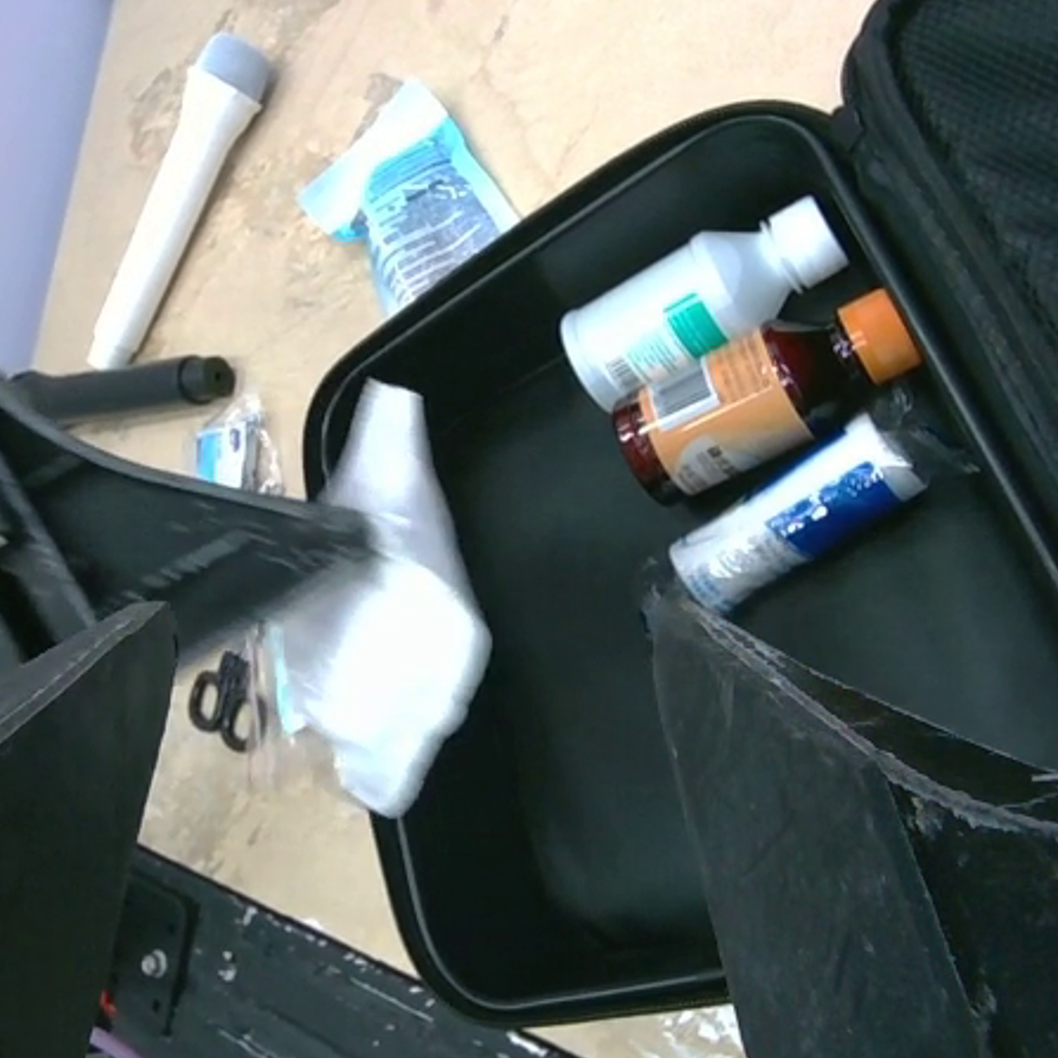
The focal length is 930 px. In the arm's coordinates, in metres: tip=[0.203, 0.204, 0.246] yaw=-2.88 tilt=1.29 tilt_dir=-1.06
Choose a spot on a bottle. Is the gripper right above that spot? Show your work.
Bottle: at (725, 282)
Going straight down, the gripper lands at: (851, 726)
Offset right in the image ≈ -0.006 m
Offset up in the image ≈ 0.148 m
Image right, in the arm's axes = (cos(yaw), sin(yaw)) = (cos(-2.88), sin(-2.88)) = (-0.966, -0.259)
Image up, in the arm's axes = (-sin(yaw), cos(yaw)) = (0.259, -0.966)
Move = offset right * image right + offset up * image up = -0.006 * (-0.966, -0.259) + 0.148 * (0.259, -0.966) = (0.044, -0.141) m
Target = tip + move = (0.203, 0.204) + (0.044, -0.141) = (0.247, 0.063) m
Distance to move = sqrt(0.044^2 + (-0.141)^2) = 0.148 m
Lined up (within 0.02 m)? 0.148 >= 0.02, so no
